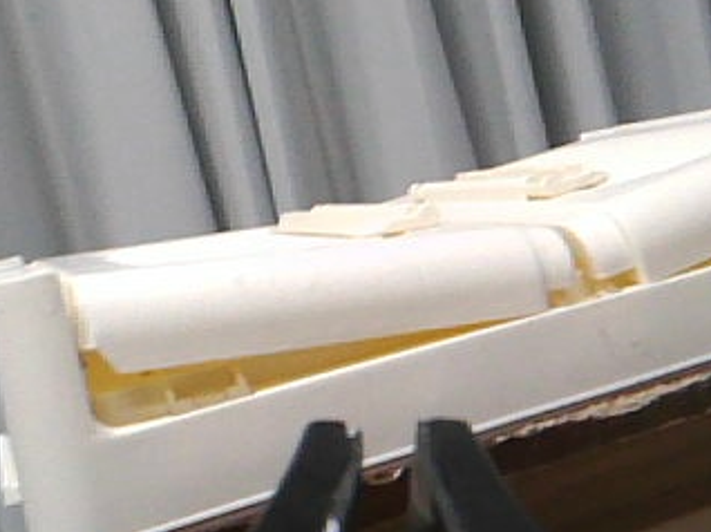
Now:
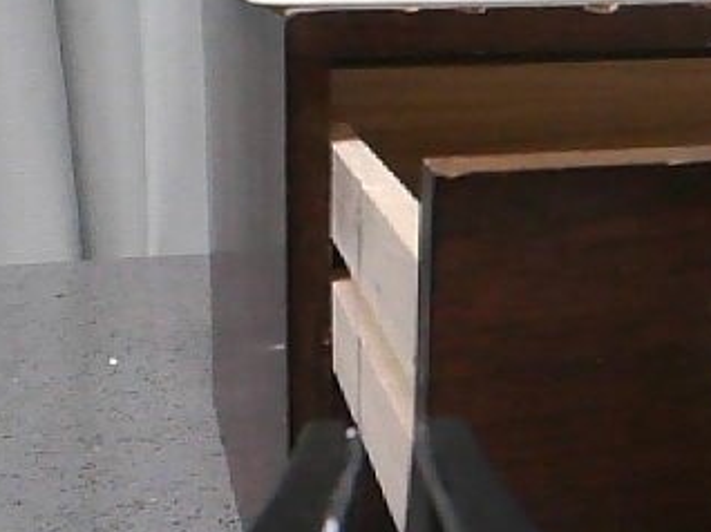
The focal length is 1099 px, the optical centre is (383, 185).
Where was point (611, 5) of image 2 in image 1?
[394, 470]
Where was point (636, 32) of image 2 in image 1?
hidden
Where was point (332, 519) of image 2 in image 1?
on the gripper
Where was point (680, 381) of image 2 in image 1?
out of view
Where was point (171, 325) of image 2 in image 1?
out of view
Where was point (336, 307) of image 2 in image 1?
out of view
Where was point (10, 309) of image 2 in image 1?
out of view
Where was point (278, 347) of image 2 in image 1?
out of view
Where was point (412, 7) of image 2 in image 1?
out of view
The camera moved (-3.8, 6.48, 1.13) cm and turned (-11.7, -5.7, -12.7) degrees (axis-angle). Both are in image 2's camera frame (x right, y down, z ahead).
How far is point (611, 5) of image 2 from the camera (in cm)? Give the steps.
Same point in image 1: (394, 470)
Lens distortion: small
Without the rotation = (394, 470) rotated by (11.7, 5.7, 12.7) degrees = (464, 249)
Shift in y = 249 − 5 = 244 px
Pixels from centre = 249 − 185 = 64 px
Depth = (focal length × move down − pixels from centre × move ahead) / shift = (1099 × 6.48 − 64 × 1.13) / 244 = (7121.52 − 72.32) / 244 = 7049.2 / 244 = 28.9 cm
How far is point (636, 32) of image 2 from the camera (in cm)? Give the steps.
Same point in image 1: hidden, so can't triangulate
Depth by eye ≈ 29.4 cm
